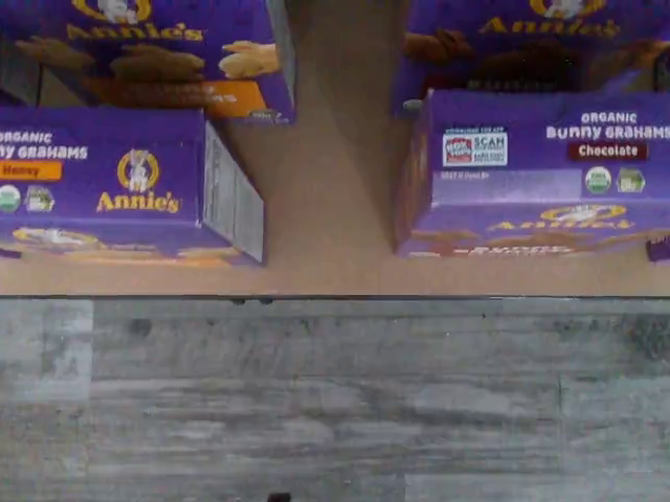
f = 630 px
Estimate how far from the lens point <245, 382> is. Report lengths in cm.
Approximately 51 cm
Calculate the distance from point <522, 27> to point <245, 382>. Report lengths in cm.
Approximately 33 cm
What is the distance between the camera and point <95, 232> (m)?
Approximately 0.26 m
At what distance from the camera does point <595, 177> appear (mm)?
Approximately 243 mm
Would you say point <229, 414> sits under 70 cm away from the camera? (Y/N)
Y
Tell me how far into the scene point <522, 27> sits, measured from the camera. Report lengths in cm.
Approximately 31 cm
